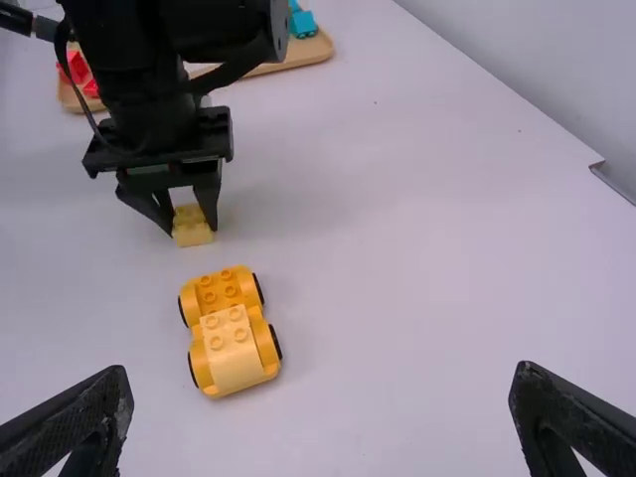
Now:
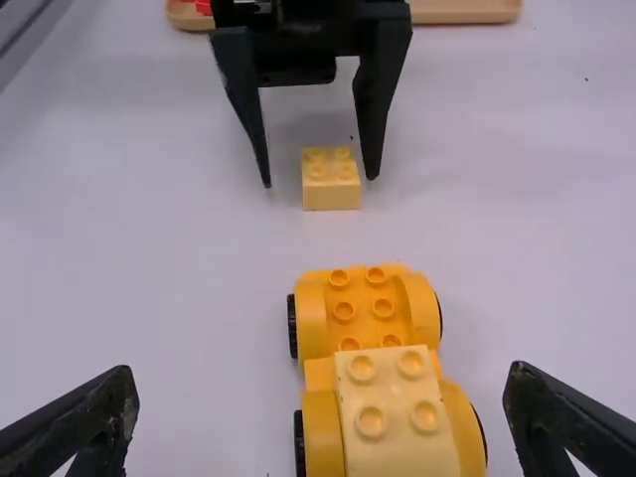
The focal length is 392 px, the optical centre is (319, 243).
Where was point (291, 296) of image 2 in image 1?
[179, 296]
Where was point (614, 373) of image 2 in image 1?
[361, 295]
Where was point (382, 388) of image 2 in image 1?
[221, 327]
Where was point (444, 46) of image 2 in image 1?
[279, 91]
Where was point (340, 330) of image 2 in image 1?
[208, 307]
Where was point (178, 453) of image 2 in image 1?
[136, 389]
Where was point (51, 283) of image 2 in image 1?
[35, 323]
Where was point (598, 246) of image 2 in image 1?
[364, 225]
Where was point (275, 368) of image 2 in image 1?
[181, 336]
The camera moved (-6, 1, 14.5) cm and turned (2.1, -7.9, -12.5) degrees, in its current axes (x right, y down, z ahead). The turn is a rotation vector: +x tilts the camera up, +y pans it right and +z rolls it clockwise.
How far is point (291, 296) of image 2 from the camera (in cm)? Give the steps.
In image 1: (179, 296)
Lens distortion: small
Without the rotation = (179, 296) rotated by (-2.1, 7.9, 12.5) degrees = (227, 283)
Parallax in x = 227 - 291 = -64 px
Pixels from centre = 227 - 319 = -92 px
Depth = (focal length * move right - pixels from centre * move ahead) / parallax = (392 * (-6) - (-92) * 14.5) / (-64) = (-2352 - (-1334)) / (-64) = -1018 / (-64) = 15.9 cm
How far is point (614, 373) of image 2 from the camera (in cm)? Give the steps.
In image 1: (361, 295)
Lens distortion: small
Without the rotation = (361, 295) rotated by (-2.1, 7.9, 12.5) degrees = (402, 325)
Parallax in x = 402 - 614 = -212 px
Pixels from centre = 402 - 319 = 83 px
Depth = (focal length * move right - pixels from centre * move ahead) / parallax = (392 * (-6) - 83 * 14.5) / (-212) = (-2352 - 1203.5) / (-212) = -3555.5 / (-212) = 16.8 cm
